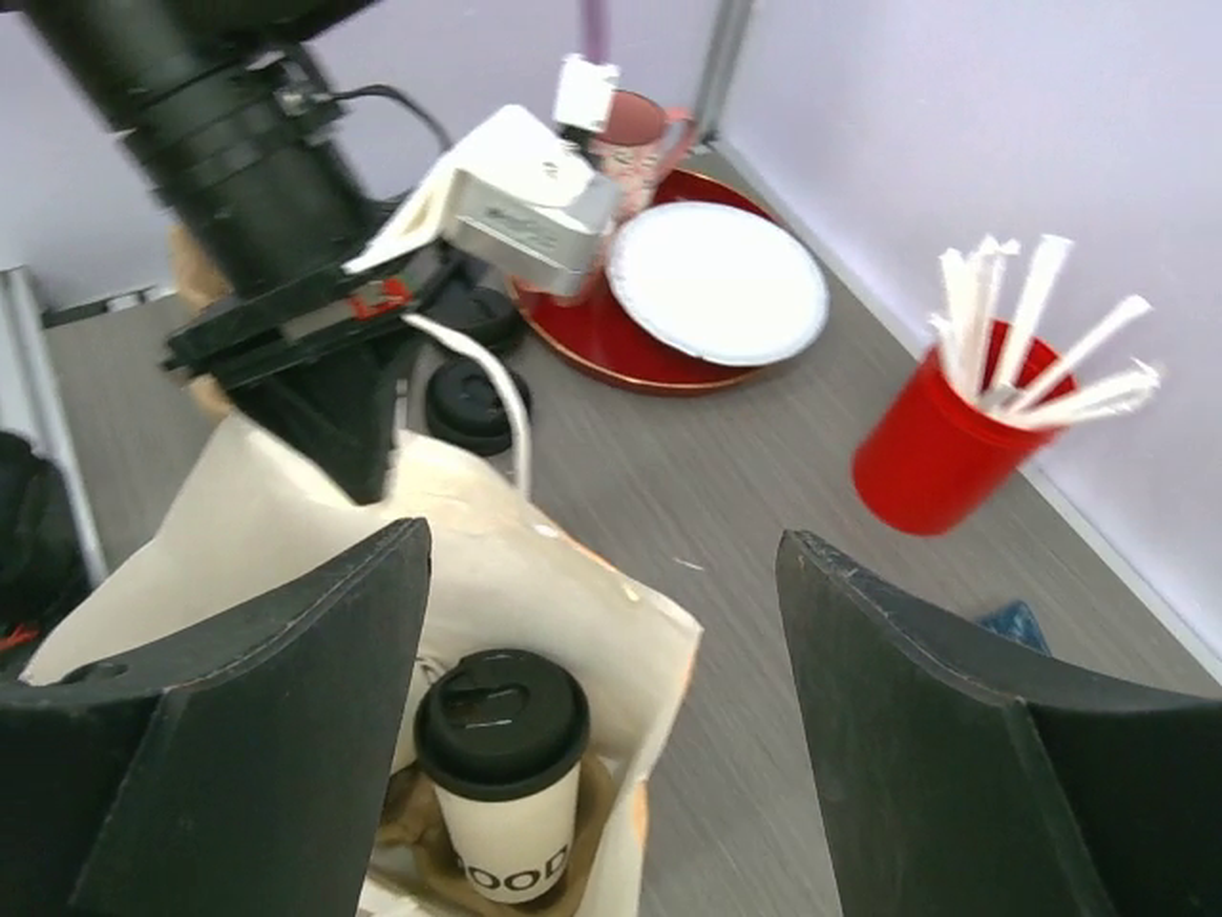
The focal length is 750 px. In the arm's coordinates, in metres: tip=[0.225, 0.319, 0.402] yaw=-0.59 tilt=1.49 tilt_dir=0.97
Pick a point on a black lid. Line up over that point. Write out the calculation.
Black lid: at (503, 725)
Going straight down, the gripper lands at: (536, 788)
Gap right in the picture: about -0.017 m
Gap up in the picture: about 0.027 m
Picture right, in the arm's axes = (cos(yaw), sin(yaw)) = (cos(-0.59), sin(-0.59)) = (0.831, -0.556)
Picture up, in the arm's axes = (-sin(yaw), cos(yaw)) = (0.556, 0.831)
Move = gap right * picture right + gap up * picture up = -0.017 * (0.831, -0.556) + 0.027 * (0.556, 0.831) = (0.001, 0.032) m
Target = tip + move = (0.225, 0.319) + (0.001, 0.032) = (0.226, 0.351) m
Length of the move = sqrt(0.001^2 + 0.032^2) = 0.032 m
Already lined up (within 0.02 m)? 0.032 >= 0.02, so no
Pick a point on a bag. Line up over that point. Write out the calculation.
Bag: at (256, 516)
Going straight down, the gripper lands at: (536, 788)
Gap right in the picture: about -0.125 m
Gap up in the picture: about 0.086 m
Picture right, in the arm's axes = (cos(yaw), sin(yaw)) = (cos(-0.59), sin(-0.59)) = (0.831, -0.556)
Picture up, in the arm's axes = (-sin(yaw), cos(yaw)) = (0.556, 0.831)
Move = gap right * picture right + gap up * picture up = -0.125 * (0.831, -0.556) + 0.086 * (0.556, 0.831) = (-0.056, 0.141) m
Target = tip + move = (0.225, 0.319) + (-0.056, 0.141) = (0.169, 0.460) m
Length of the move = sqrt((-0.056)^2 + 0.141^2) = 0.152 m
Already lined up (within 0.02 m)? 0.152 >= 0.02, so no
